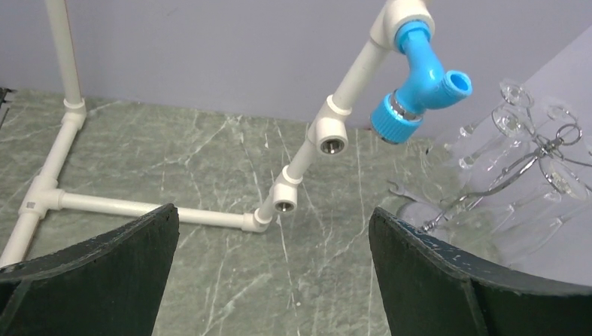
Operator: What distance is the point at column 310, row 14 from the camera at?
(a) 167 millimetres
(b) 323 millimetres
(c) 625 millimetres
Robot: c
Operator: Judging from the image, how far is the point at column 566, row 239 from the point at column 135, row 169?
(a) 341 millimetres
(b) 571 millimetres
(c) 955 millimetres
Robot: c
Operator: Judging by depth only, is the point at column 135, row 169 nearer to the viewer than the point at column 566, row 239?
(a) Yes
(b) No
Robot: a
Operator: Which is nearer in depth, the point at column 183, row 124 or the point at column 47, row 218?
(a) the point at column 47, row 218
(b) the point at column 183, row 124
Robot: a
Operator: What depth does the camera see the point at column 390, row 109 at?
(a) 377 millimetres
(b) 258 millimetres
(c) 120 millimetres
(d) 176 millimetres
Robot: b
